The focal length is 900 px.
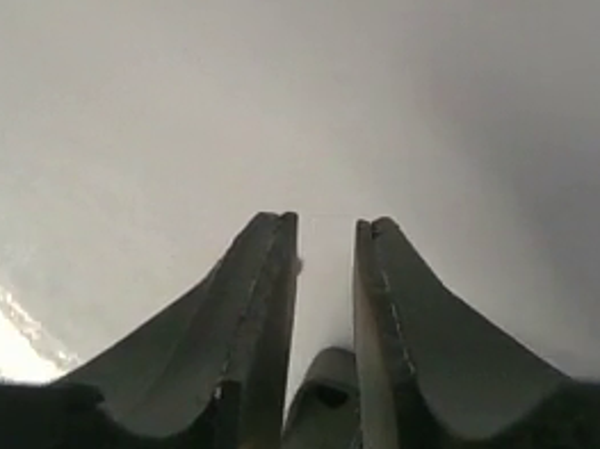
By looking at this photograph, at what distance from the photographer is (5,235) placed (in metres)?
0.231

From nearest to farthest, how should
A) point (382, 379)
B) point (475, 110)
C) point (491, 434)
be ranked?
point (491, 434) < point (382, 379) < point (475, 110)

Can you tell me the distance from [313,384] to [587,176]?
0.265ft

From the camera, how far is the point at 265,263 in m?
0.117

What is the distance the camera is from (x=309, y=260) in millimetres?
221

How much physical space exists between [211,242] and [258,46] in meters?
0.050

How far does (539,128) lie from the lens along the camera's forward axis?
21.2 centimetres

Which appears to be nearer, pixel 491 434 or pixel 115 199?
pixel 491 434

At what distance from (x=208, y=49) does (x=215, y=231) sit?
0.045 metres

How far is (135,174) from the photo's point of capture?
22.5cm

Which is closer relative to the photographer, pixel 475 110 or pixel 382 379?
pixel 382 379

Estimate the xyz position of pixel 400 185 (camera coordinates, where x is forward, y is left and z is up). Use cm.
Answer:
(21.7, -2.4, 1.0)

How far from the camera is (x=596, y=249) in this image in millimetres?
213

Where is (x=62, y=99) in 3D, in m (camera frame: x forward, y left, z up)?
(0.226, 0.060, 0.032)

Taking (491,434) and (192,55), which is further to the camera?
(192,55)

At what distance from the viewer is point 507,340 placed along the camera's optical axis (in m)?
0.092

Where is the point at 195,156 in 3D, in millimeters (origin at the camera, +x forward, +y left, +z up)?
(223, 26, 17)

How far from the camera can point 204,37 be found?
22.0 centimetres

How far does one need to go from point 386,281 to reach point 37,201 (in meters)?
0.142

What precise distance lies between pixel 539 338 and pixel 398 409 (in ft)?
0.490

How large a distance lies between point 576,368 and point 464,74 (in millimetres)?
75

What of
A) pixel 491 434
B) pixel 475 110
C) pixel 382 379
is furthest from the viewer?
pixel 475 110

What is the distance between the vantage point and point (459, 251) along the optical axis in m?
0.217
